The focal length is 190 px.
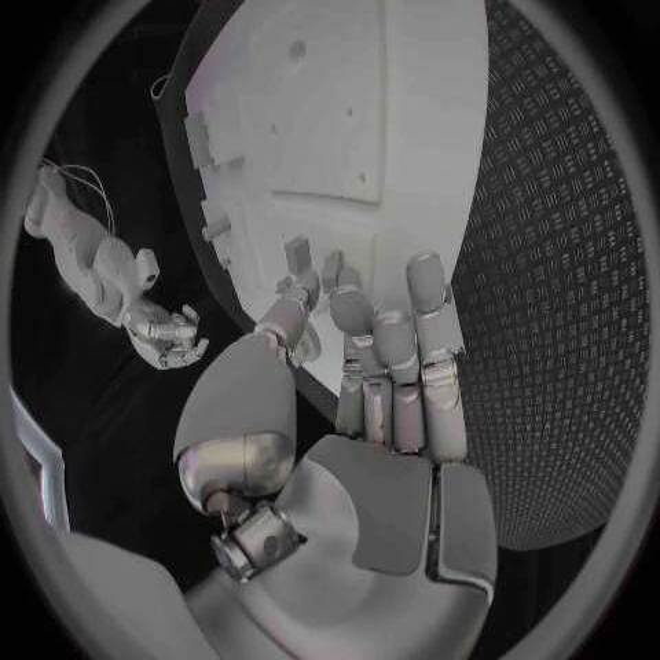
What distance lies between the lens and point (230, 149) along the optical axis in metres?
0.136

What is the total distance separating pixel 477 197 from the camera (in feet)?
0.228

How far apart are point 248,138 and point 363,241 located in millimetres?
146

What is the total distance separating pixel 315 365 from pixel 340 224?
0.597 feet

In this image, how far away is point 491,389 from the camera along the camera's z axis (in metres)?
0.110

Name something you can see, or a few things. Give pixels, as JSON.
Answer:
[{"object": "board", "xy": [373, 112]}]

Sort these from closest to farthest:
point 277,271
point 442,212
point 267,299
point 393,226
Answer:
point 442,212
point 393,226
point 277,271
point 267,299

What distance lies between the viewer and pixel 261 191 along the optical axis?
161 mm

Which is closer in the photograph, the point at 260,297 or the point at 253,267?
the point at 253,267

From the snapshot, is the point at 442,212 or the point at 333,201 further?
the point at 333,201

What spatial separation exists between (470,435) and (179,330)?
40.4cm

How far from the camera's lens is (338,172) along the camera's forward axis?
9.9cm

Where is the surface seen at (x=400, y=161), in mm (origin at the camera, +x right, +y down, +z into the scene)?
(36, -72, 81)

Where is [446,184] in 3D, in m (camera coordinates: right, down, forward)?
(0.056, -0.058, 0.073)

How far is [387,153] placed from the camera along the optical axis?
0.271 ft

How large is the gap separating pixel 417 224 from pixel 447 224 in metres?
0.017

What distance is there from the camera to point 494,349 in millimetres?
98

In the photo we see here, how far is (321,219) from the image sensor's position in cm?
12.7
